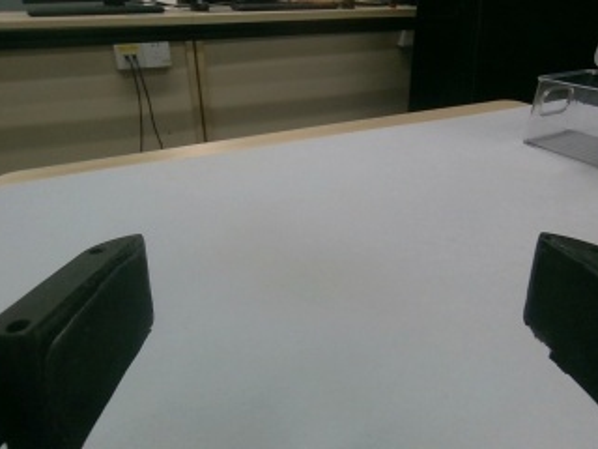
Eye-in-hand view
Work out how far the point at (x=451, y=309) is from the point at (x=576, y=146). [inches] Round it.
around 12 inches

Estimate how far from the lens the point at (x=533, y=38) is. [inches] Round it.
around 46 inches

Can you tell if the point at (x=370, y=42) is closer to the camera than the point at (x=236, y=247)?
no

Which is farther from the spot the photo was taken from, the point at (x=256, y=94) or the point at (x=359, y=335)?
the point at (x=256, y=94)

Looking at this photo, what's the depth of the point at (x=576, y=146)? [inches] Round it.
around 16 inches

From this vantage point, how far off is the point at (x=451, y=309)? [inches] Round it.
around 9 inches

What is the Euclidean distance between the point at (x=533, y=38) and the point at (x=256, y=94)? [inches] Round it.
around 37 inches

